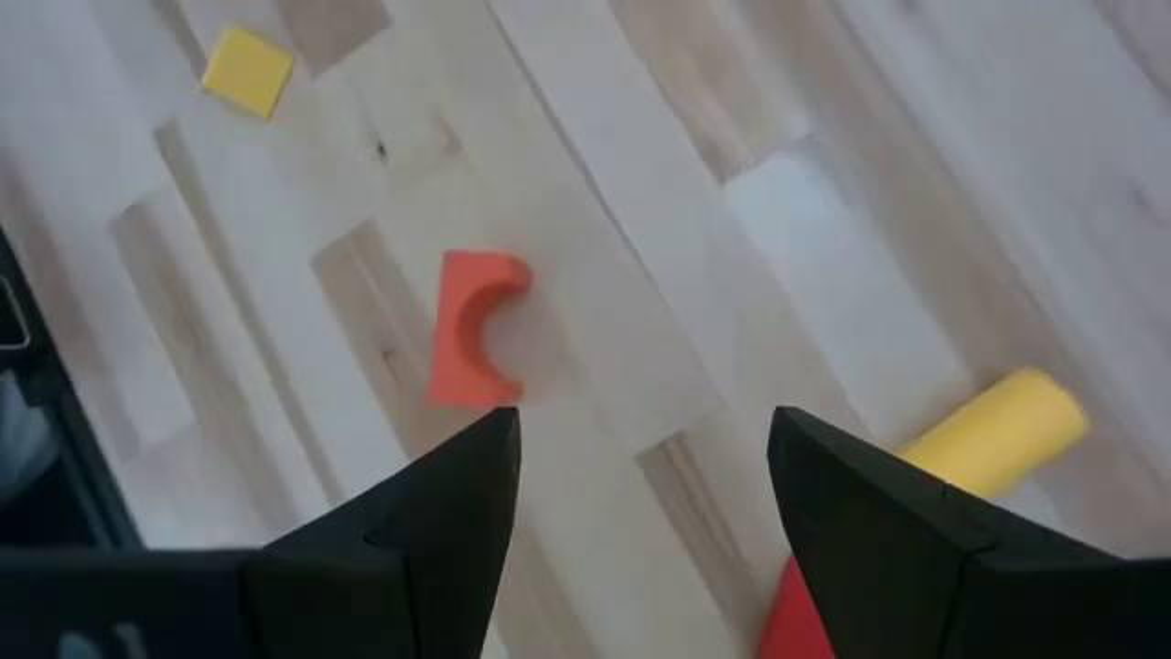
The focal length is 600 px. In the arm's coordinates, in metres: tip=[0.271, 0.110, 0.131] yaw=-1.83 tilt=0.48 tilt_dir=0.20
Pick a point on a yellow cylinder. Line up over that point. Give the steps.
Yellow cylinder: pixel (998, 434)
Where the gripper would land: (697, 401)
Error right in the image ≈ 0.105 m
Error up in the image ≈ -0.009 m
Image right, in the arm's axes = (cos(yaw), sin(yaw)) = (cos(-1.83), sin(-1.83)) = (-0.256, -0.967)
Image up, in the arm's axes = (-sin(yaw), cos(yaw)) = (0.967, -0.256)
Move = error right · image right + error up · image up = 0.105 · (-0.256, -0.967) + (-0.009) · (0.967, -0.256) = (-0.036, -0.099) m
Goal = tip + move = (0.271, 0.110) + (-0.036, -0.099) = (0.235, 0.011) m
Distance to move = √((-0.036)² + (-0.099)²) = 0.105 m
Lined up already (within 0.02 m)? 0.105 ≥ 0.02, so no
